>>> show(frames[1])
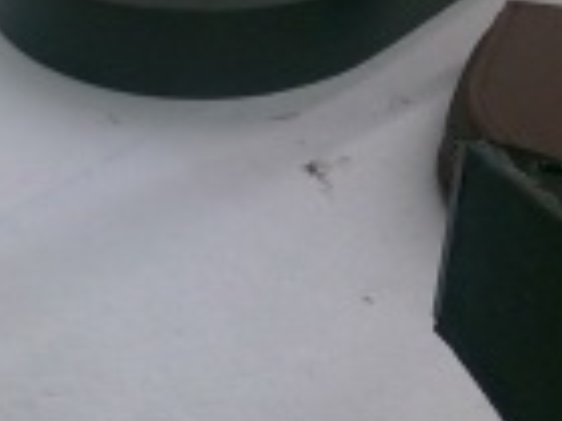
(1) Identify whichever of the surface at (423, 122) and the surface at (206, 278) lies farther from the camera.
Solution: the surface at (423, 122)
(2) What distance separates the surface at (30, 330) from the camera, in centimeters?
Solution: 19.0 cm
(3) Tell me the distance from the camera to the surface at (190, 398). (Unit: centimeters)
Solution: 18.3 cm
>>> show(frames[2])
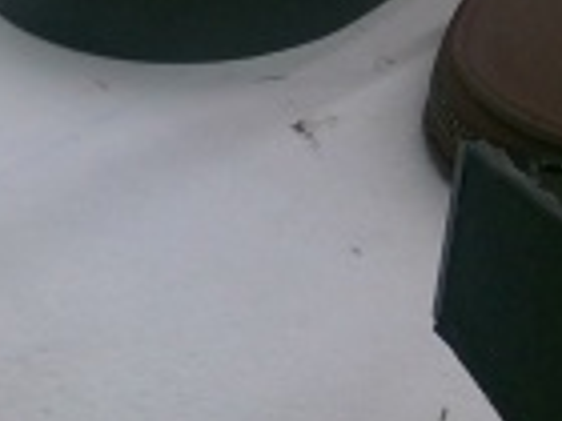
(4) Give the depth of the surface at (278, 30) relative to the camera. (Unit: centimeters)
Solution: 25.6 cm
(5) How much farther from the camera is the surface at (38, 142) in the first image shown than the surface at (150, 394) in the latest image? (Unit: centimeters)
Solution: 6.1 cm
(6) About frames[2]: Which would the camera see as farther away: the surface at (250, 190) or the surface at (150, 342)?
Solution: the surface at (250, 190)
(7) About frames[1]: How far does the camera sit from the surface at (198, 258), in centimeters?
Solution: 21.1 cm
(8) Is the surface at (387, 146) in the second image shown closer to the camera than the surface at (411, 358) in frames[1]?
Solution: nope
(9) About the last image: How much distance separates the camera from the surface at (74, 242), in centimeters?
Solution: 20.2 cm
